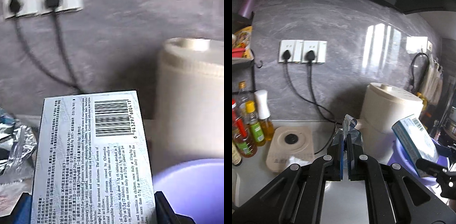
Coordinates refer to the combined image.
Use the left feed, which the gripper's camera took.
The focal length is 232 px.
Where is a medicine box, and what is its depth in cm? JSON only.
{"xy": [91, 179], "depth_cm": 11.6}
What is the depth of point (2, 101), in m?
0.578
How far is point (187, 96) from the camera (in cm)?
22.5
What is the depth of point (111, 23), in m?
0.406
